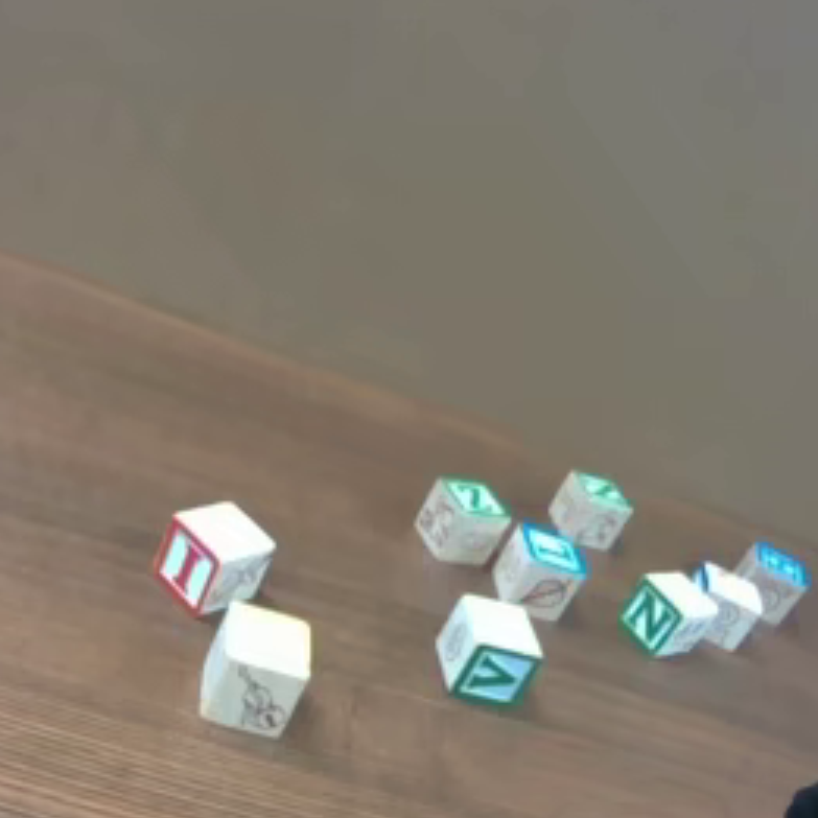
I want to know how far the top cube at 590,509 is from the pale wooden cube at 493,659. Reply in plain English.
From the top cube at 590,509 to the pale wooden cube at 493,659 it is 7.1 inches.
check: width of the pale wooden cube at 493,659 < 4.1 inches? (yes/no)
Yes
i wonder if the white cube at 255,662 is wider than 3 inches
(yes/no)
No
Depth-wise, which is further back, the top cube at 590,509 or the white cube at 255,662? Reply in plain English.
For the top cube at 590,509 versus the white cube at 255,662, the deeper object is the top cube.
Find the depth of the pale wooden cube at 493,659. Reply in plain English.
The pale wooden cube at 493,659 appears at a camera distance of 15.8 inches.
